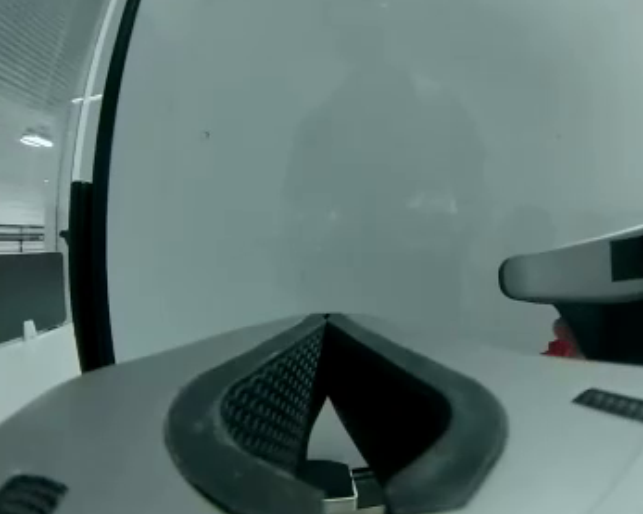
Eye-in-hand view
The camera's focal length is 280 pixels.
Judging by eye, the spot at pixel (175,321) is 247 millimeters from the camera.
Between the spot at pixel (349,75) and the spot at pixel (175,321), the distance is 285 millimeters.
Judging by eye, the spot at pixel (547,210) is 260 millimeters from the camera.
The spot at pixel (419,75) appears at a camera distance of 233 millimeters.
Judging by eye, the spot at pixel (349,75) is 229 millimeters from the camera.
In camera coordinates, the spot at pixel (321,255) has a depth of 249 millimeters.
